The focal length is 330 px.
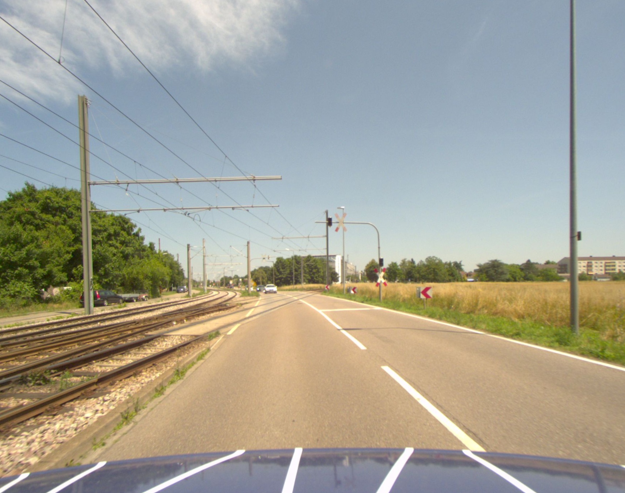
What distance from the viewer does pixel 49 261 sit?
994 inches

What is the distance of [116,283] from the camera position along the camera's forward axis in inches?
1339

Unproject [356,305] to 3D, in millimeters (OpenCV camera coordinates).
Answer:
(2760, 3799, 20699)

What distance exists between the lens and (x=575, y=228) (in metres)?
7.44

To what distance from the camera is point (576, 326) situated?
23.6 ft

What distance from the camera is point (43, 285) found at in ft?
80.2

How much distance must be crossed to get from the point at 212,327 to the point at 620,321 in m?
11.8

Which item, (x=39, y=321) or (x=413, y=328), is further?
(x=39, y=321)

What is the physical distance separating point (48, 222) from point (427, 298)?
3769 cm

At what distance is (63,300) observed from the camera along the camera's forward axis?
2547cm

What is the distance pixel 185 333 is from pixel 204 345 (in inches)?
87.5

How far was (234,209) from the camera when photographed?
18.4 m

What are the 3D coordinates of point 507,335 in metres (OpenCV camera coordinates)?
(5.09, 2.37, 8.60)

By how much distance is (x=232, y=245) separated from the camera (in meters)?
45.7

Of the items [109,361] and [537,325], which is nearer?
[109,361]

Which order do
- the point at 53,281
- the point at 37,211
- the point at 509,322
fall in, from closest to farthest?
the point at 509,322 → the point at 53,281 → the point at 37,211

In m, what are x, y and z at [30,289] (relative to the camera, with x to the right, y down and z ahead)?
(-20.46, 3.14, 22.62)

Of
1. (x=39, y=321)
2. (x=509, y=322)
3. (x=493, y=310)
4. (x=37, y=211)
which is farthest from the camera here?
(x=37, y=211)

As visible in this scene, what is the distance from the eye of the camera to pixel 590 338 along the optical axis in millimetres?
7402

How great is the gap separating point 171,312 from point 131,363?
1345 centimetres

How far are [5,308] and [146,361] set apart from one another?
2101 centimetres

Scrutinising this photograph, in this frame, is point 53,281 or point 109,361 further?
point 53,281

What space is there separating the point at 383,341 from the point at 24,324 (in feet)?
58.7
